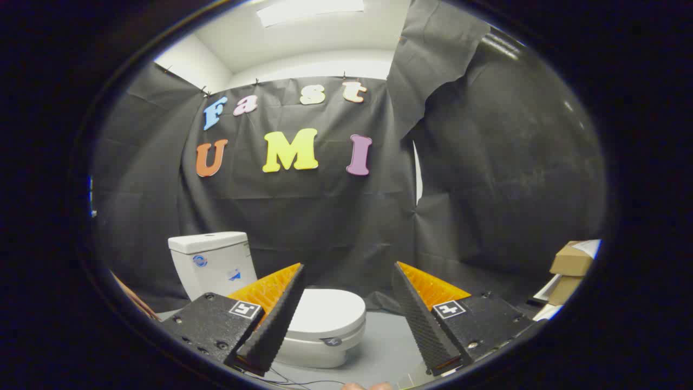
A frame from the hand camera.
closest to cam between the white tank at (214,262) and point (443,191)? the white tank at (214,262)
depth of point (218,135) 40.9 in
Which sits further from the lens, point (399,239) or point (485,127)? point (399,239)
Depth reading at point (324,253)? 46.0 in
